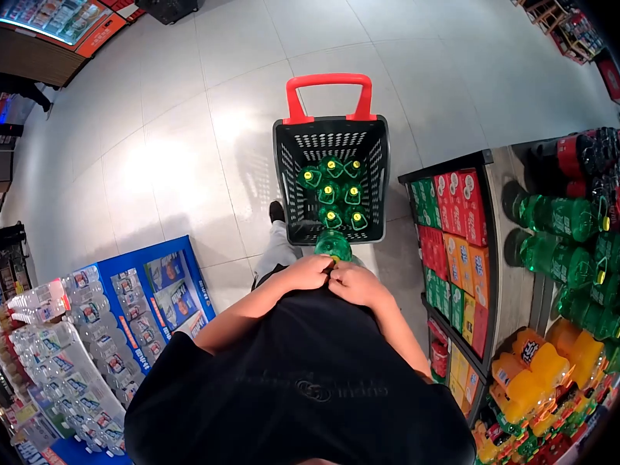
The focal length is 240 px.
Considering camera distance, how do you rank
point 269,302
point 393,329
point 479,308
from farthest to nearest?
point 479,308 → point 269,302 → point 393,329

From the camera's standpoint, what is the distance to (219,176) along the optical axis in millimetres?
1380

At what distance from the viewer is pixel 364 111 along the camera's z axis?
2.110 feet

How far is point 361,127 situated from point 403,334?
67.8cm

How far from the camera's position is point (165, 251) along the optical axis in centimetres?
120.4

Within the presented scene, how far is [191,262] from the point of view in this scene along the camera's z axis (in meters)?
1.410

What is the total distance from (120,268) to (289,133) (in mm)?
953

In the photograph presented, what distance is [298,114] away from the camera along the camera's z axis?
25.93 inches

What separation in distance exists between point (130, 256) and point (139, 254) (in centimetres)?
7.1

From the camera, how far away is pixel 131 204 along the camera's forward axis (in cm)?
141.0

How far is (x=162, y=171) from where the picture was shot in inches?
54.54

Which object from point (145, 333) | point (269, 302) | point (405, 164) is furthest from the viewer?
point (405, 164)

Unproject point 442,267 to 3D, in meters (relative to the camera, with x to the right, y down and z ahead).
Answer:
(0.605, 0.159, 0.948)

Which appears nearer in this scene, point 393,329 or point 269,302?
point 393,329

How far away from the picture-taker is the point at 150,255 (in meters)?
1.069

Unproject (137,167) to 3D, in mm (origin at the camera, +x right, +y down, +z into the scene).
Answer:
(-1316, -496, 1415)

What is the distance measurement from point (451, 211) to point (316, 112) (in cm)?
90.4

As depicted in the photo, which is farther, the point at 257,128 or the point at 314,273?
the point at 257,128

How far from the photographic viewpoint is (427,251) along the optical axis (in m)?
1.127

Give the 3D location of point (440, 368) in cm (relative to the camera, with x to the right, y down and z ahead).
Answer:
(87.3, 89.0, 119.9)

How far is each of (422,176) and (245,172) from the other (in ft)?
3.270

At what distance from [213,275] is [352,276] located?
1.242m

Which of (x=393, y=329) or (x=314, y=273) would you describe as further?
(x=314, y=273)
